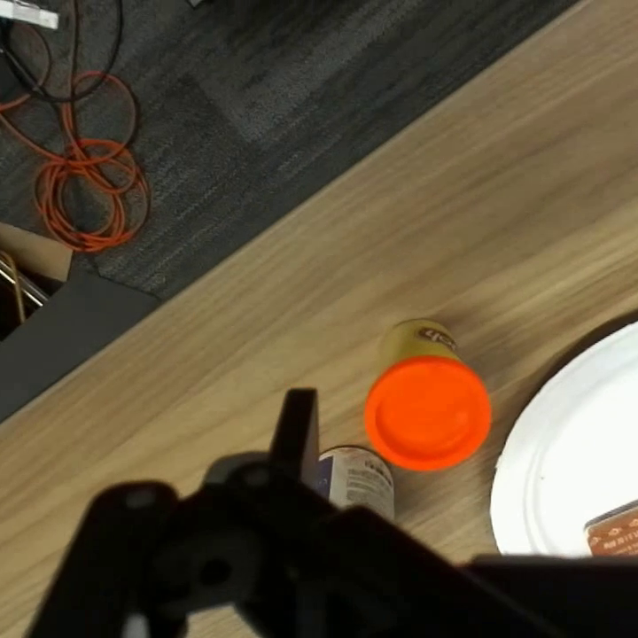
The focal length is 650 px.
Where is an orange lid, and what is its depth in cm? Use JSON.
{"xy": [429, 401], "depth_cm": 25.9}
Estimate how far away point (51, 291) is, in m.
1.433
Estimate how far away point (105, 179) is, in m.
1.345
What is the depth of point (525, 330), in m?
0.304
